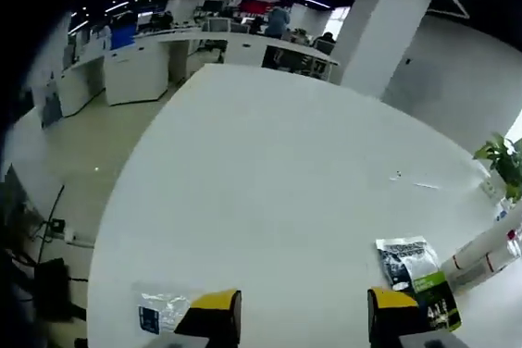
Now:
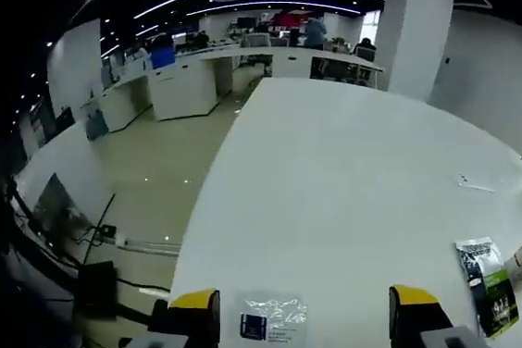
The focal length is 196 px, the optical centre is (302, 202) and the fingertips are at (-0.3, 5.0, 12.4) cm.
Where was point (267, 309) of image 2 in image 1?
[158, 303]
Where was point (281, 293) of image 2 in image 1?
[180, 288]
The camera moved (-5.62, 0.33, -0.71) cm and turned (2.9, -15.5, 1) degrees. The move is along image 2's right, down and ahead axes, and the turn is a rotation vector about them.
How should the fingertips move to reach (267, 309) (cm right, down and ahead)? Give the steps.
Match in image 1: (158, 303)
Lens distortion: too large to triangulate
Depth ≈ 15.1 cm
Right of the camera ≈ -3.1 cm
Down from the camera ≈ 9.4 cm
From the fingertips = (right, down, depth) - fingertips = (-3.1, 9.4, 15.1) - (-0.3, 5.0, 12.4) = (-2.8, 4.4, 2.7) cm
Would the fingertips close on that exact spot? no
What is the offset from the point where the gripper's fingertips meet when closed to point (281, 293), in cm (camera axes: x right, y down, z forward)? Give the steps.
Match in image 1: (180, 288)
Lens distortion: too large to triangulate
Depth ≈ 16.3 cm
Right of the camera ≈ -1.8 cm
Down from the camera ≈ 8.3 cm
From the fingertips = (right, down, depth) - fingertips = (-1.8, 8.3, 16.3) - (-0.3, 5.0, 12.4) = (-1.5, 3.3, 3.9) cm
Would the fingertips close on that exact spot? no
